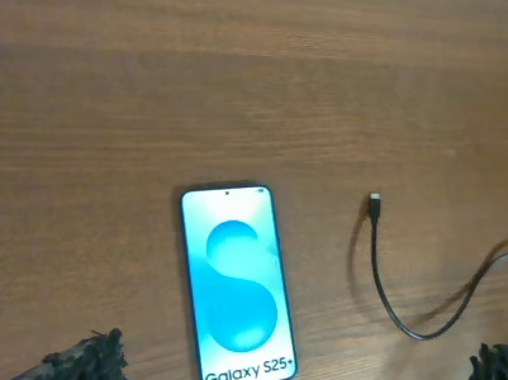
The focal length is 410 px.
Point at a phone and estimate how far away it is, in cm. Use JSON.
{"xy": [243, 324], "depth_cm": 32.0}
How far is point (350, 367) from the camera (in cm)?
35.2
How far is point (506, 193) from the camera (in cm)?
45.9
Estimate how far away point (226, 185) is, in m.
0.347
